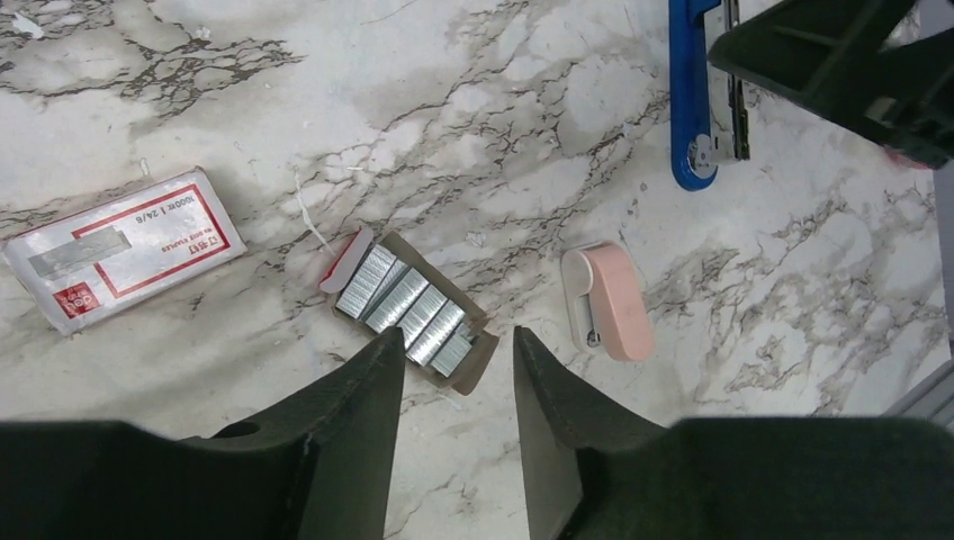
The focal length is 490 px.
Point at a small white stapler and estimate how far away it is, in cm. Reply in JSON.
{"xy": [611, 326], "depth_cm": 25.8}
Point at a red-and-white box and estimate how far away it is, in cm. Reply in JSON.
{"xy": [100, 259], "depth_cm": 17.2}
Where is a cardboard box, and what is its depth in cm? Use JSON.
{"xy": [461, 381], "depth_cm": 24.4}
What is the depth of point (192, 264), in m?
0.185
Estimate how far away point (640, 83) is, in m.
0.300
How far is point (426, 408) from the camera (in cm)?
24.8
